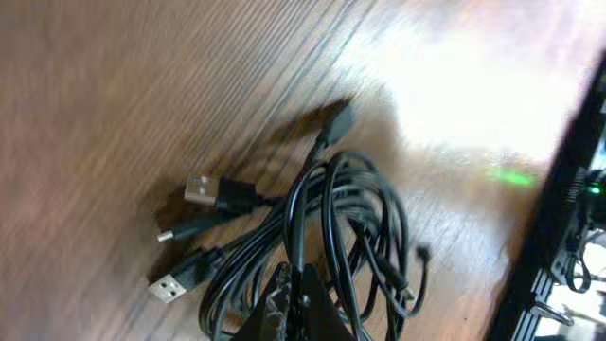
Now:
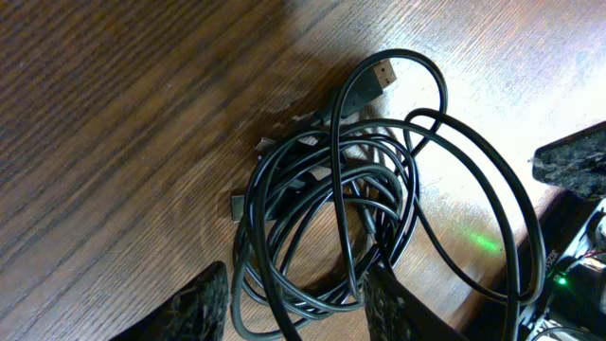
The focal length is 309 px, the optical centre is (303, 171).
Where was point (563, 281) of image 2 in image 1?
[597, 190]
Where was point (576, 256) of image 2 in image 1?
[601, 168]
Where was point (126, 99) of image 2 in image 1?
[274, 68]
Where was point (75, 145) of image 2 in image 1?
[248, 104]
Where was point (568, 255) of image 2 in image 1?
[594, 168]
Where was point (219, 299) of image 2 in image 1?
on the gripper
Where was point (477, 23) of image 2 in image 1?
out of view
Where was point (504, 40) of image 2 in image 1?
out of view
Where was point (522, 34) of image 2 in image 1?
out of view
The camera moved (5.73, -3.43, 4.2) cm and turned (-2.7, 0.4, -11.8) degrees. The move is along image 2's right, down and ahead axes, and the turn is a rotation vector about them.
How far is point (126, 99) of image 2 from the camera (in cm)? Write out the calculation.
Match in image 1: (274, 68)
Lens distortion: small
With the camera's turn undone = (274, 68) rotated by (2.7, -0.4, 11.8) degrees = (295, 48)
Shift in x = 295 - 126 = 169 px
Pixels from centre = 295 - 303 = -8 px
Depth = (focal length · move right - pixels from centre · move ahead) / shift = (309 · 5.73 - (-8) · 4.2) / 169 = (1770.57 - (-33.6)) / 169 = 1804.17 / 169 = 10.7 cm
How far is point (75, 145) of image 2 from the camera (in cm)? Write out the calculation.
Match in image 1: (248, 104)
Lens distortion: small
With the camera's turn undone = (248, 104) rotated by (2.7, -0.4, 11.8) degrees = (262, 78)
Shift in x = 262 - 75 = 187 px
Pixels from centre = 262 - 303 = -41 px
Depth = (focal length · move right - pixels from centre · move ahead) / shift = (309 · 5.73 - (-41) · 4.2) / 187 = (1770.57 - (-172.2)) / 187 = 1942.77 / 187 = 10.4 cm
